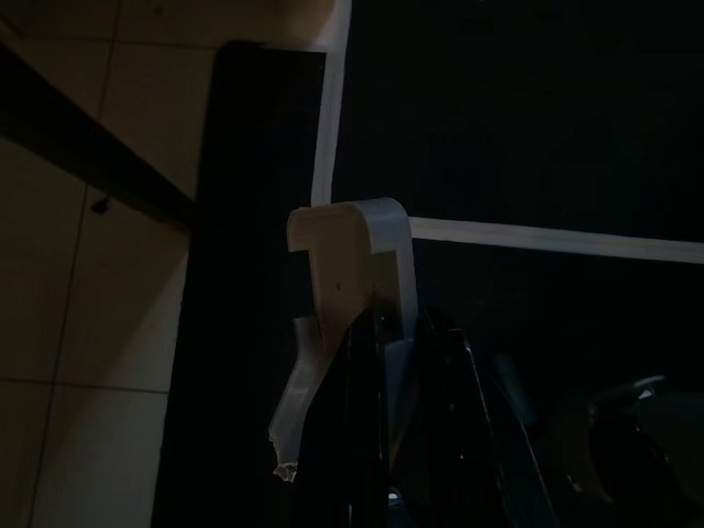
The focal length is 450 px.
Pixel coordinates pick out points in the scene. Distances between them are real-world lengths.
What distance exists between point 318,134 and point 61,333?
1.666 ft

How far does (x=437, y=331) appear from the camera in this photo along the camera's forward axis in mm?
91

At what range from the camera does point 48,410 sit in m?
0.665

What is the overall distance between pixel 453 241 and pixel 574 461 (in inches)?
15.62

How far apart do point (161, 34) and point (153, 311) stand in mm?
510

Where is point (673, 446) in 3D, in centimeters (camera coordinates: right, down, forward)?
(19.7, 11.4, 27.7)

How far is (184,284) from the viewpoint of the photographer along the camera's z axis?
2.233ft

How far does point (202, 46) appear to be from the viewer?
0.795m

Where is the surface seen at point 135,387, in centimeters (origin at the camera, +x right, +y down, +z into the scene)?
(-32.6, 18.5, 66.1)

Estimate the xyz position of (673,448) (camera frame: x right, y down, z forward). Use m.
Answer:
(0.197, 0.115, 0.277)

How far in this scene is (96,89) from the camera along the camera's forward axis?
79.1cm

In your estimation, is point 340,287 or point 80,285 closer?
point 340,287

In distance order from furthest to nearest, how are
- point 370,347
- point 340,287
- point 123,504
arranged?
point 123,504 → point 340,287 → point 370,347

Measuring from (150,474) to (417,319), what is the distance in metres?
0.681

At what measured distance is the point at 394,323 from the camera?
0.102m

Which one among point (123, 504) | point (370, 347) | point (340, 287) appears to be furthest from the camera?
point (123, 504)

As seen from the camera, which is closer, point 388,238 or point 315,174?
point 388,238

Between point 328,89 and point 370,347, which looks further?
point 328,89

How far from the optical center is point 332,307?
13.0 cm

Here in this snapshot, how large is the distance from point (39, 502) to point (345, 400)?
787 mm

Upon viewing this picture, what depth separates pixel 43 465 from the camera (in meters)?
0.647

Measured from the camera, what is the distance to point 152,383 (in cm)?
66.0

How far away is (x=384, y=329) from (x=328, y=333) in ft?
0.121
